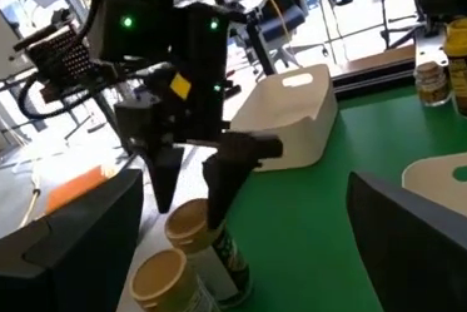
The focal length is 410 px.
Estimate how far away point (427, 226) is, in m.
0.073
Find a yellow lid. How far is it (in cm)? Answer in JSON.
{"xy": [466, 43], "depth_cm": 49.0}
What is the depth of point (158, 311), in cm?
35.1
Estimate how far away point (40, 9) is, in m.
3.304
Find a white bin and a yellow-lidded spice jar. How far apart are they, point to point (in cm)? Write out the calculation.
White bin: pixel (288, 109), depth: about 74.4 cm
Yellow-lidded spice jar: pixel (208, 244), depth: about 41.0 cm
Gap in the image plane: about 20.5 cm
Depth gap = 74.4 - 41.0 = 33.4 cm
Straight-line distance = sqrt(gap in the image plane^2 + depth gap^2) = sqrt(20.5^2 + 33.4^2) = 39.2 cm
